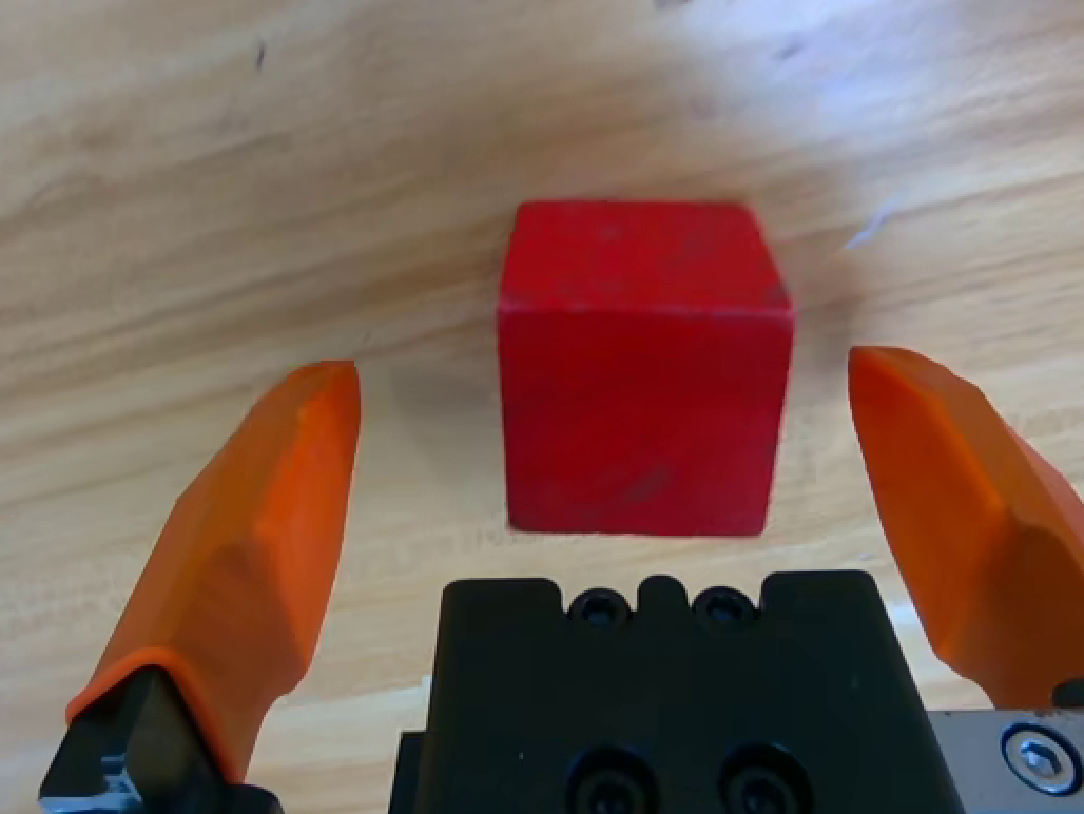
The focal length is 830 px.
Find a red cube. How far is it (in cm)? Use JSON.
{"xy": [644, 365], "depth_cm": 11.1}
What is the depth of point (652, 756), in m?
0.063
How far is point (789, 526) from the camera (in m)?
0.179
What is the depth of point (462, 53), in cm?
13.2
